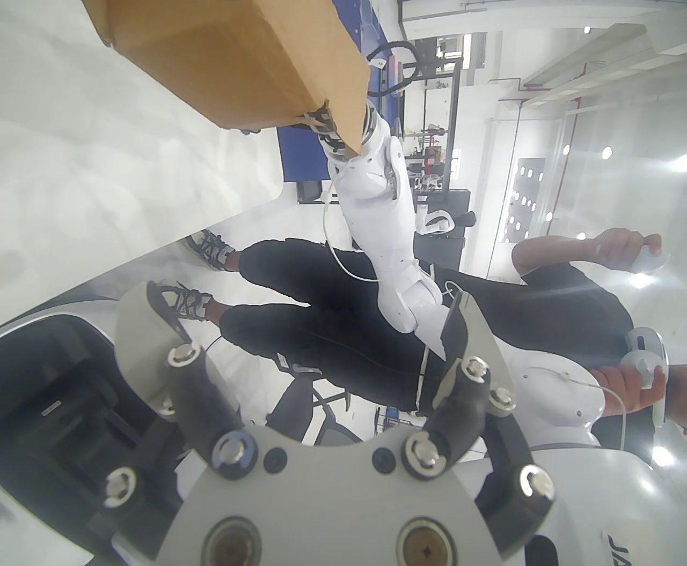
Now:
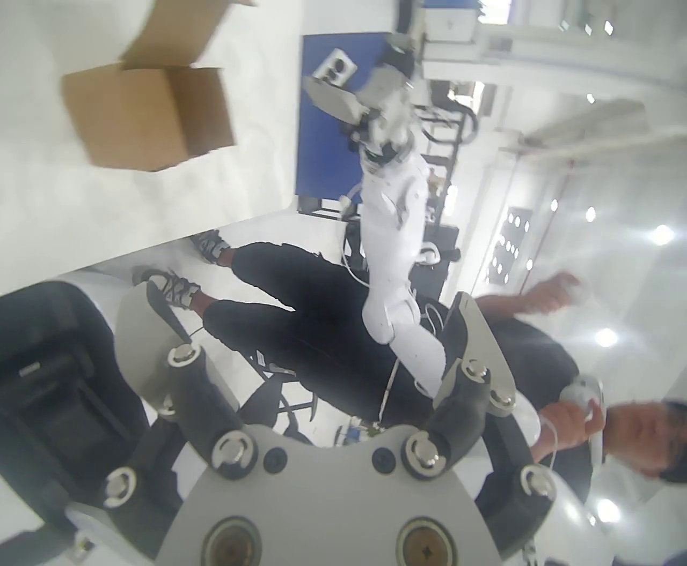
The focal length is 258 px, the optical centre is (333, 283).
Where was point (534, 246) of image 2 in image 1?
[551, 196]
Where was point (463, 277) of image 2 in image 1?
[481, 241]
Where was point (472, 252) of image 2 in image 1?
[486, 213]
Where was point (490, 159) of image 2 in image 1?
[491, 113]
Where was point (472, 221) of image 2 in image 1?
[481, 181]
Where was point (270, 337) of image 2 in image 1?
[289, 337]
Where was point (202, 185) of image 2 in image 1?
[172, 184]
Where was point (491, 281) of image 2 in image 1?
[511, 240]
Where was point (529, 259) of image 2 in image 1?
[548, 210]
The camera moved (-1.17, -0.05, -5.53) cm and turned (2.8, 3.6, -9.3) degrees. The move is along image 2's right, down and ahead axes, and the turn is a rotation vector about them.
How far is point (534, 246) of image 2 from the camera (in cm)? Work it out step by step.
In image 1: (551, 196)
Lens distortion: too large to triangulate
Depth ≈ 622.4 cm
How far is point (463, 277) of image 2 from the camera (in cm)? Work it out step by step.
In image 1: (481, 241)
Lens distortion: small
Corrected for the turn = (481, 241) rotated by (-2.8, -3.6, 9.3) degrees = (463, 277)
Disparity in x = 463 - 463 = 0 px, too small to triangulate
Depth ≈ 687.6 cm
